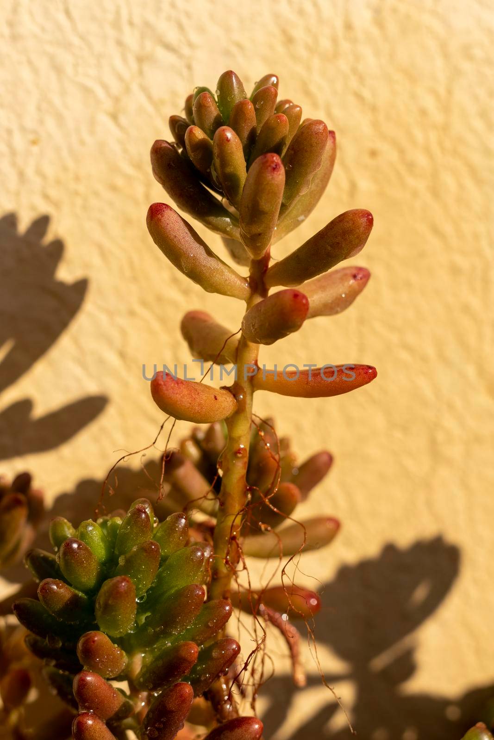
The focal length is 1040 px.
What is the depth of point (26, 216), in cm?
23.2
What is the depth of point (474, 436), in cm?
25.0
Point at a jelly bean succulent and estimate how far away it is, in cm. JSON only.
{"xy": [251, 215], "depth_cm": 17.0}
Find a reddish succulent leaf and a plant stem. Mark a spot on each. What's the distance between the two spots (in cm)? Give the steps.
Reddish succulent leaf: pixel (315, 381), depth ≈ 17.6 cm
Plant stem: pixel (236, 450), depth ≈ 18.6 cm
Offset in the image plane ≈ 1.8 cm
Depth offset = 18.6 − 17.6 = 1.0 cm
Total distance = √(offset in the image plane² + depth offset²) = √(1.8² + 1.0²) = 2.1 cm
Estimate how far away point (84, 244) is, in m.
0.236
